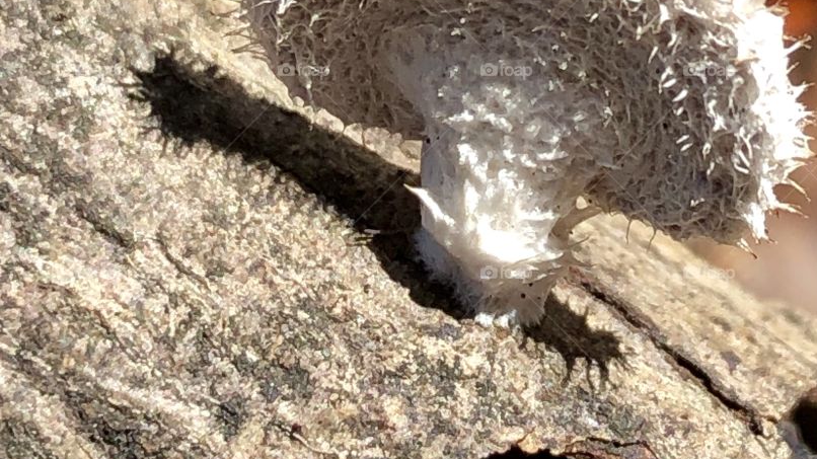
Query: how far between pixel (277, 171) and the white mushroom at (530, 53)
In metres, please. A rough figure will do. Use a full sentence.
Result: The distance from pixel (277, 171) to the white mushroom at (530, 53) is 0.01 m.
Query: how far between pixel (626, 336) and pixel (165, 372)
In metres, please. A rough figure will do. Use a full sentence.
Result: The distance from pixel (626, 336) to pixel (165, 372) is 0.02 m.
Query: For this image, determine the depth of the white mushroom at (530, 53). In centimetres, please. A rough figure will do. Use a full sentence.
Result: The white mushroom at (530, 53) has a depth from the camera of 4 cm.
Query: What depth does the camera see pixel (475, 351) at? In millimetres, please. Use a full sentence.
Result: The distance between the lens and pixel (475, 351) is 47 mm.
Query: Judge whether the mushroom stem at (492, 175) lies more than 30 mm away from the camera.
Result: yes
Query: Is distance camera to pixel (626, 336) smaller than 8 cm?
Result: yes
